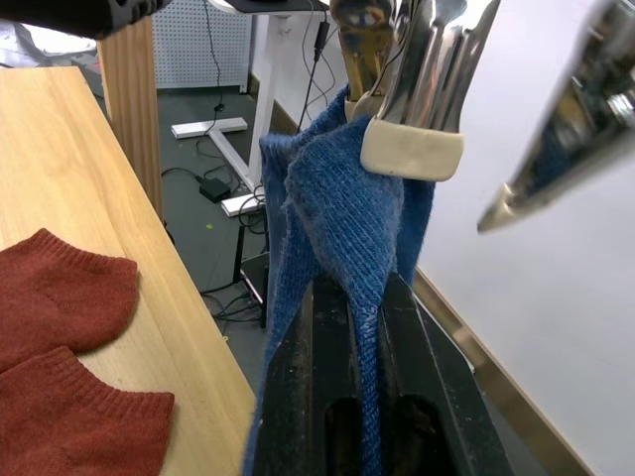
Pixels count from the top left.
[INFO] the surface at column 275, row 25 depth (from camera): 103.9 cm
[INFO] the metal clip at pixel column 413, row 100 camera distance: 8.6 cm
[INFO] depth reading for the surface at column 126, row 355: 23.0 cm
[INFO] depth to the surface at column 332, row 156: 9.1 cm
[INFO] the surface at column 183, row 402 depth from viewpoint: 21.9 cm
